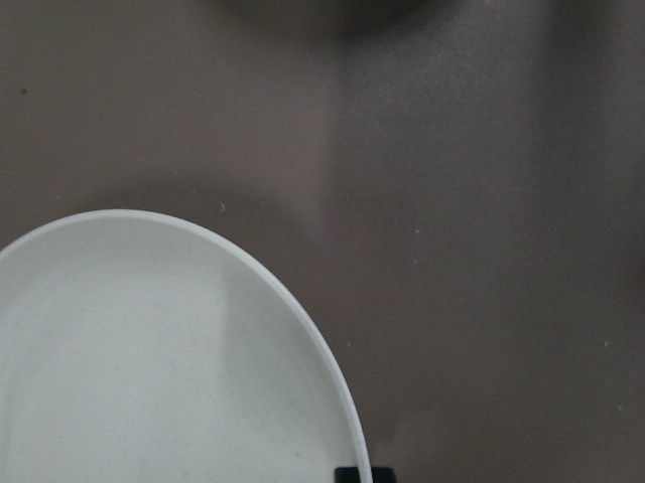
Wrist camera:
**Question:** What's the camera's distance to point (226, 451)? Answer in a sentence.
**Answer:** In camera coordinates, point (226, 451) has a depth of 194 mm.

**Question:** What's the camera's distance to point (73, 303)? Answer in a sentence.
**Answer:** In camera coordinates, point (73, 303) has a depth of 205 mm.

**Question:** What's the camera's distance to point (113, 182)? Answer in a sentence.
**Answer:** In camera coordinates, point (113, 182) has a depth of 215 mm.

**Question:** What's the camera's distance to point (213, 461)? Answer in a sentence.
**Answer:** In camera coordinates, point (213, 461) has a depth of 195 mm.

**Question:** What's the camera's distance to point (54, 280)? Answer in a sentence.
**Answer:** In camera coordinates, point (54, 280) has a depth of 203 mm.

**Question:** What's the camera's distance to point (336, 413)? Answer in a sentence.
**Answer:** In camera coordinates, point (336, 413) has a depth of 182 mm.

